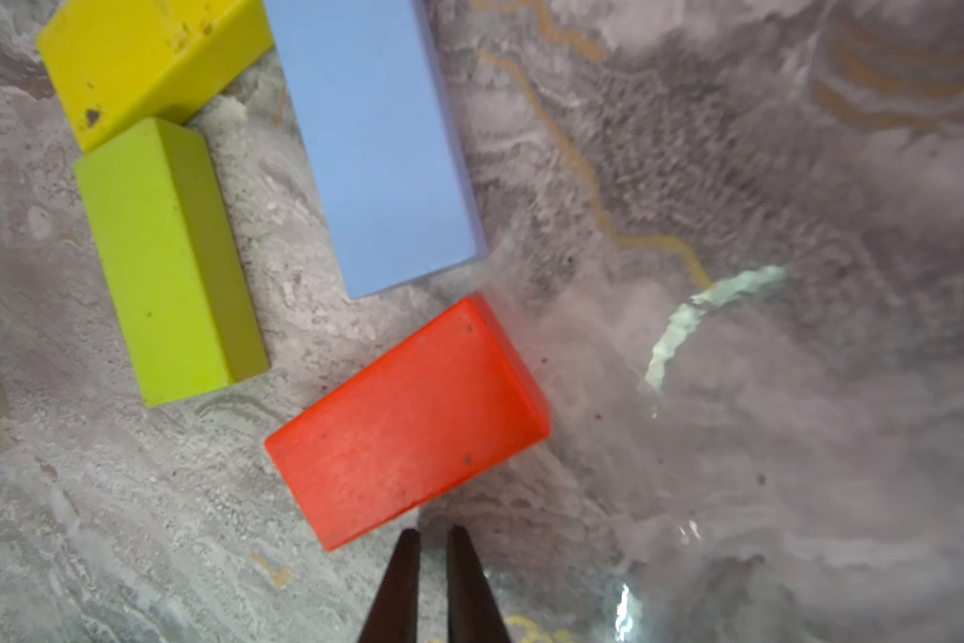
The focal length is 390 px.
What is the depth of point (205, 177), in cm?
9.8
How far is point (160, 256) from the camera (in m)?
0.09
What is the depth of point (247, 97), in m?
0.10
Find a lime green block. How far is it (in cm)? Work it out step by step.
Pixel: (150, 194)
Edges: (106, 276), (233, 239)
Apparent span = √((233 − 106)² + (276 − 239)²) = 132 px
Real span ≈ 3.2 cm
Depth = focal length × real span ÷ apparent span = 390 × 3.2 ÷ 132 = 9.5 cm
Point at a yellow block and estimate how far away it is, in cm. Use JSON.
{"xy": [139, 52], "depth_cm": 8.6}
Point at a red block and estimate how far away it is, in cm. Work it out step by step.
Pixel: (442, 410)
Edges: (370, 365), (445, 491)
Apparent span = √((445 − 370)² + (491 − 365)²) = 147 px
Real span ≈ 2.9 cm
Depth = focal length × real span ÷ apparent span = 390 × 2.9 ÷ 147 = 7.7 cm
